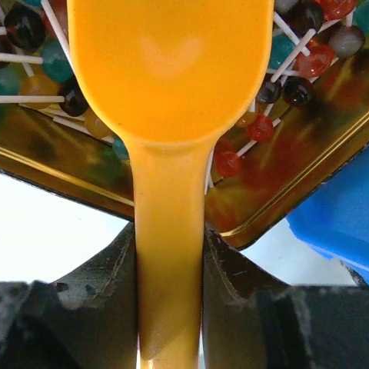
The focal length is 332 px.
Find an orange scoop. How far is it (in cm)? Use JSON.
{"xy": [172, 69], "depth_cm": 9.4}
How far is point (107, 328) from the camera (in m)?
0.075
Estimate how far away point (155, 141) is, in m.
0.095
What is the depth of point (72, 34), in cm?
9.4
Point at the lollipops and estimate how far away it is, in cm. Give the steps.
Location: (295, 88)
Edge pixels: (282, 91), (312, 91)
Span in the image = 312 - 282 = 30 px
Actual span ≈ 1.3 cm
Distance from the camera = focal length * actual span / span in the image = 332 * 1.3 / 30 = 14.4 cm
